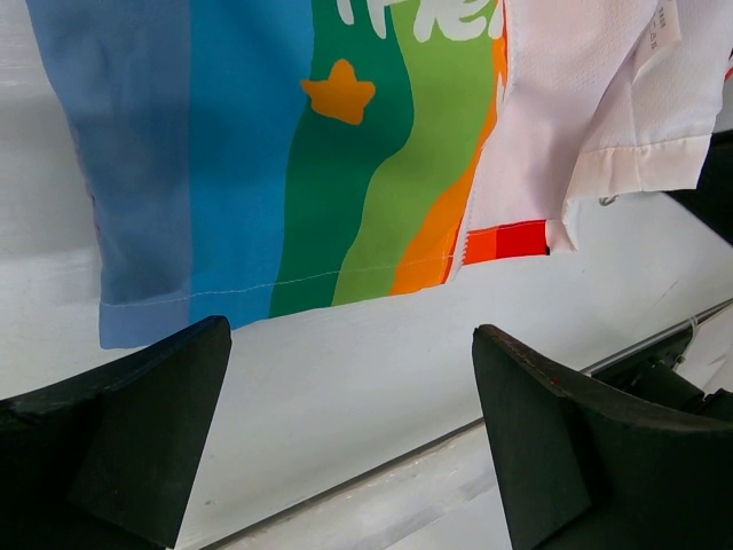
<question>Ranking point [147, 360] and point [111, 520] by distance from the camera, which comes out farther?</question>
<answer>Point [147, 360].</answer>
<question>Let me know the depth of point [278, 117]. Report lengths in cm.</question>
<answer>Estimated at 14.8 centimetres.</answer>
<question>How far is point [359, 31] from where the picture was taken? Report lengths in cm.</question>
<answer>Close to 12.6 centimetres.</answer>
<question>What's the distance to point [542, 405] from the camera position? Report lengths in cm.</question>
<answer>Around 9.1 centimetres.</answer>
